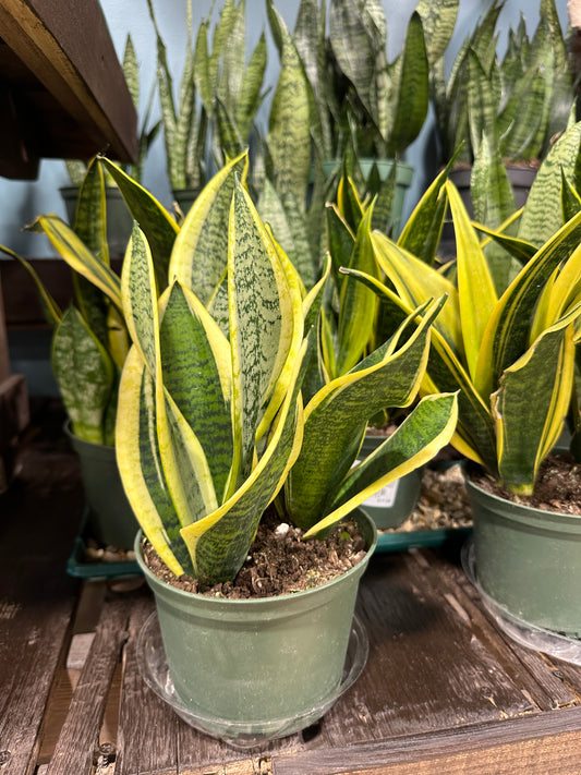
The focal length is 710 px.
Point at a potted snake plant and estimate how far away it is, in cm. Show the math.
Pixel: (250, 456)
Endpoints: (232, 159), (267, 735)
Span in the image = √((267 - 232)² + (735 - 159)²) = 577 px
Physical span ≈ 35.0 cm
Depth = focal length · physical span / span in the image = 710 · 35.0 / 577 = 43.1 cm
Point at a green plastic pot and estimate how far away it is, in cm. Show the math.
Pixel: (257, 653)
Endpoints: (172, 679), (351, 625)
Span in the image = √((351 - 172)² + (679 - 625)²) = 187 px
Physical span ≈ 11.6 cm
Depth = focal length · physical span / span in the image = 710 · 11.6 / 187 = 44.0 cm
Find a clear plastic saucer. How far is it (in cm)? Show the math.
Pixel: (233, 727)
Endpoints: (148, 686), (340, 694)
Span in the image = √((340 - 148)² + (694 - 686)²) = 192 px
Physical span ≈ 13.3 cm
Depth = focal length · physical span / span in the image = 710 · 13.3 / 192 = 49.2 cm
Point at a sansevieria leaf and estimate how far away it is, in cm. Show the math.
Pixel: (254, 323)
Endpoints: (241, 185), (243, 477)
Span in the image = √((243 - 241)² + (477 - 185)²) = 292 px
Physical span ≈ 15.7 cm
Depth = focal length · physical span / span in the image = 710 · 15.7 / 292 = 38.2 cm
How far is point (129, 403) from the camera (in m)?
0.46
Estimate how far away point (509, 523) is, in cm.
53.2
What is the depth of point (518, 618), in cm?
55.4
